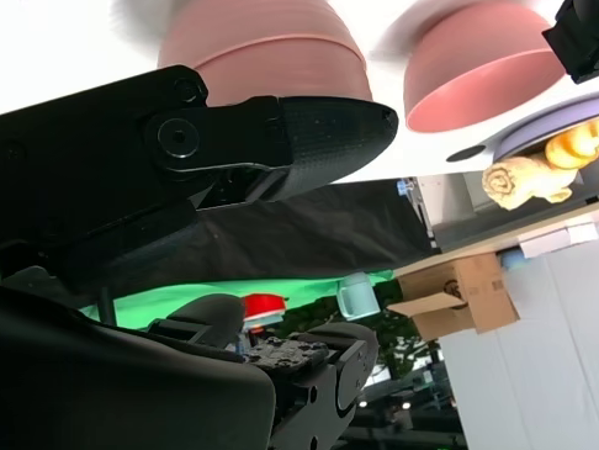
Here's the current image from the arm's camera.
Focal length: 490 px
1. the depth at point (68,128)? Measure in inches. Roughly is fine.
Around 3 inches
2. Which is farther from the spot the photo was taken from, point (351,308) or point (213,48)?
Point (351,308)
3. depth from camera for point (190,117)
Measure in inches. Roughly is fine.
Around 3 inches
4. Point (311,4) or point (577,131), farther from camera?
Point (577,131)
